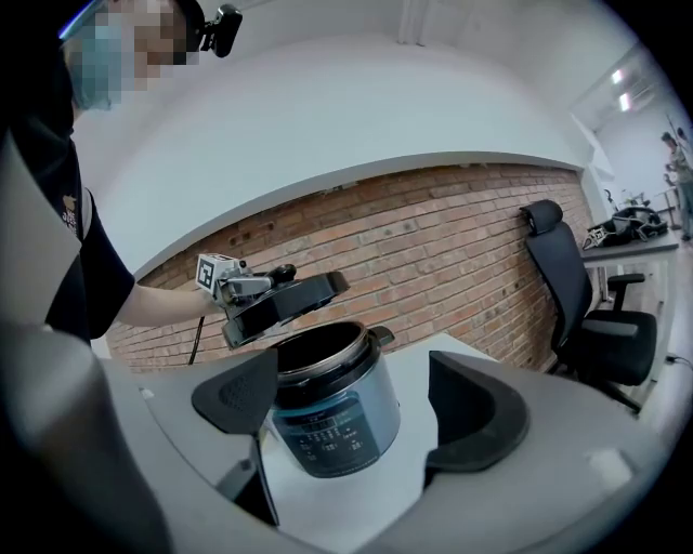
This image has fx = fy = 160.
Query: Next: point column 208, row 249 or point column 230, row 274, which is closer to the camera?
Result: point column 230, row 274
Query: Is a silver-blue rice cooker visible?
Result: Yes
Query: Checking: how far is the lid from my camera right now? Measure in centimetres. Just the number.
Result: 19.4
